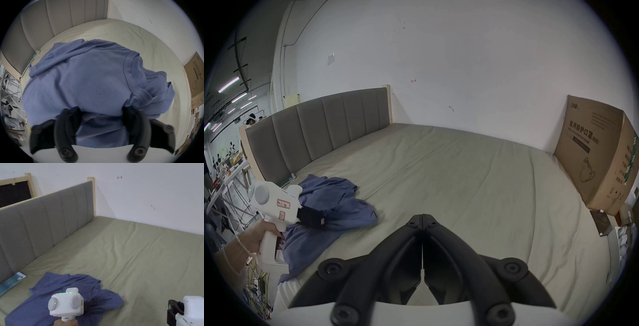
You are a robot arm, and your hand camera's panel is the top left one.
distance from camera to the point at (x=88, y=68) in centimetres? -> 14.0 centimetres.
distance from camera to the crumpled blue shirt at (x=83, y=79) in centimetres? -> 13.3 centimetres.
distance from camera to the point at (x=71, y=70) in centimetres? -> 14.1 centimetres.
distance from camera to the point at (x=116, y=64) in centimetres? -> 16.1 centimetres.
distance from camera to the point at (x=145, y=61) in centimetres? -> 15.1 centimetres.
distance from camera to the point at (x=85, y=75) in centimetres? -> 13.5 centimetres.
what is distance of the point at (x=110, y=63) to the camera
Give it in centimetres. -> Roughly 15.6 centimetres from the viewpoint.
i need the depth for the point at (x=82, y=71)
Give it in centimetres. -> Estimated at 13.7 centimetres.
